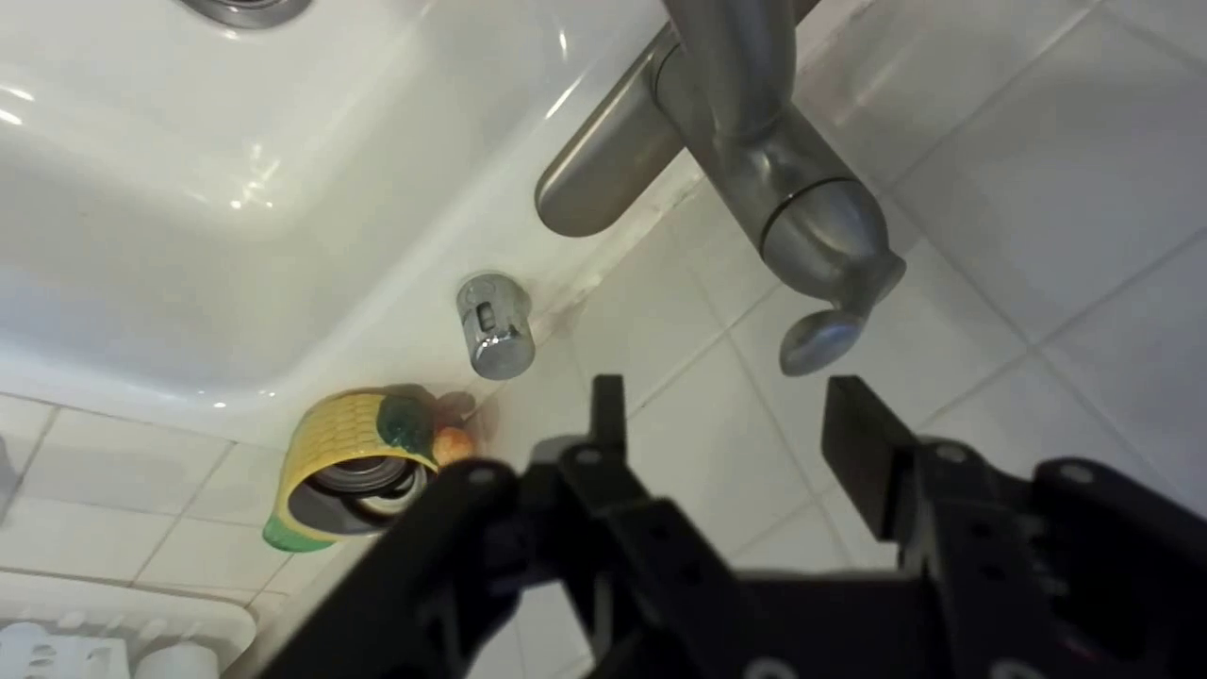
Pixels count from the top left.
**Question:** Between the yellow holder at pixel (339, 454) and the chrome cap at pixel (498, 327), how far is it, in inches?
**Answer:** ~5.7 inches

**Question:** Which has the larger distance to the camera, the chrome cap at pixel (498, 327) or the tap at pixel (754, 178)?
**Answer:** The chrome cap

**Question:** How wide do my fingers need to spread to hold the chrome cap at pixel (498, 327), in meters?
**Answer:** ~0.043 meters

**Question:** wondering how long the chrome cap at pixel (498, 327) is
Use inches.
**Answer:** ~3.0 inches

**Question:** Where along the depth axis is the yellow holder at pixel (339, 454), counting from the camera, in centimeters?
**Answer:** ~46.9 centimeters

